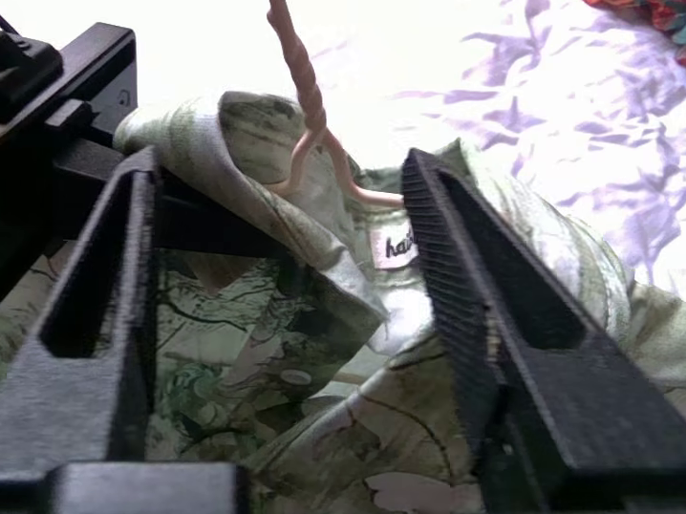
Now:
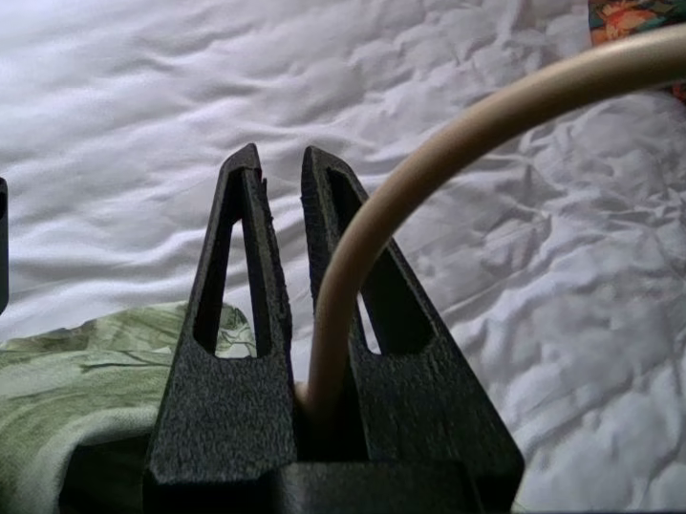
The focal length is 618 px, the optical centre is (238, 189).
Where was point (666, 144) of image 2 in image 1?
[646, 73]
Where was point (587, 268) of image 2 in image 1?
[567, 185]
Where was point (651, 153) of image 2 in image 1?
[631, 81]
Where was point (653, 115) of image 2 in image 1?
[635, 46]
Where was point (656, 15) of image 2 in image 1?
out of view
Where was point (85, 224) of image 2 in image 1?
hidden
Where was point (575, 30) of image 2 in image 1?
out of view
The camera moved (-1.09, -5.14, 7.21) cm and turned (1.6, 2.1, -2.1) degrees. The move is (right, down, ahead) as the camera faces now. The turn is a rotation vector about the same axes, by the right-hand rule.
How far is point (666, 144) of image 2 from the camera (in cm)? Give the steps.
Match in image 1: (646, 73)
Lens distortion: small
Corrected for the turn = (646, 73) rotated by (-1.6, -2.1, 2.1) degrees = (616, 107)
Shift in x = 616 - 666 = -50 px
Pixels from centre = 616 - 238 = 378 px
Depth = (focal length · move right - pixels from centre · move ahead) / shift = (618 · (-1.09) - 378 · 7.21) / (-50) = (-673.62 - 2725.38) / (-50) = -3399 / (-50) = 68.0 cm
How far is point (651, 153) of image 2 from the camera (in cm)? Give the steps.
Match in image 1: (631, 81)
Lens distortion: small
Corrected for the turn = (631, 81) rotated by (-1.6, -2.1, 2.1) degrees = (602, 115)
Shift in x = 602 - 651 = -49 px
Pixels from centre = 602 - 238 = 364 px
Depth = (focal length · move right - pixels from centre · move ahead) / shift = (618 · (-1.09) - 364 · 7.21) / (-49) = (-673.62 - 2624.44) / (-49) = -3298.06 / (-49) = 67.3 cm
